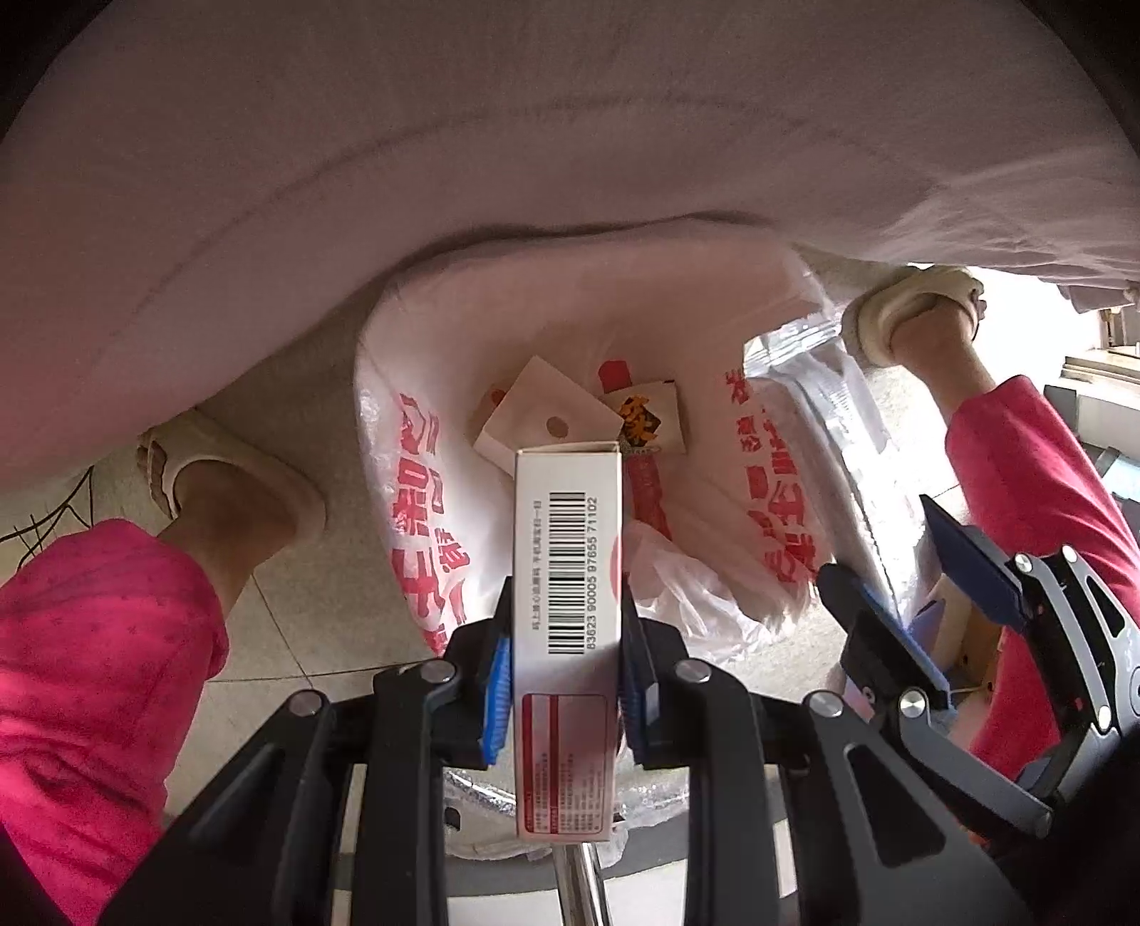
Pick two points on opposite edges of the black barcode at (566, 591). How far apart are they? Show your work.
Real size ~ 3.5 cm
Edge pixels: (566, 492), (566, 654)
Apparent size = 654 - 492 = 162 px
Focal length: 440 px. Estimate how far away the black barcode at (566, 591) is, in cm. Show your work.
Depth = focal length * real size / apparent size = 440 * 3.5 / 162 = 9.5 cm
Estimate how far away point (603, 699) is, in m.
0.086
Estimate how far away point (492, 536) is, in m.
0.296
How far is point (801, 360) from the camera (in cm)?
10.2
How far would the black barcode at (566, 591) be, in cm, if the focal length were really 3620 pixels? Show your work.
Depth = focal length * real size / apparent size = 3620 * 3.5 / 162 = 78.2 cm
